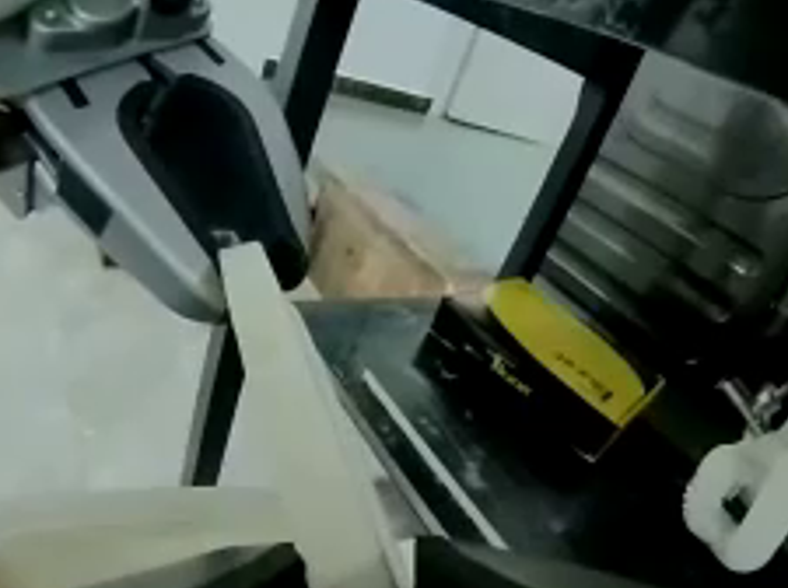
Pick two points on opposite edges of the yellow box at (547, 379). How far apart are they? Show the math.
True size ≈ 24.8 cm
Edge pixels: (440, 305), (621, 431)
Size in pixels = √((621 - 440)² + (431 - 305)²) = 221 px
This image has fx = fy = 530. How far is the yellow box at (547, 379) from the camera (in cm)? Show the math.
Depth = focal length × true size / size in pixels = 530 × 24.8 / 221 = 59.5 cm
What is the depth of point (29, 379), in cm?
81.1
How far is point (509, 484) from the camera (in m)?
0.450
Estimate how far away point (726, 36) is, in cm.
15.2
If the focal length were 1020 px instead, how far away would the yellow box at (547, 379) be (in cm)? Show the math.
Depth = focal length × true size / size in pixels = 1020 × 24.8 / 221 = 114.5 cm
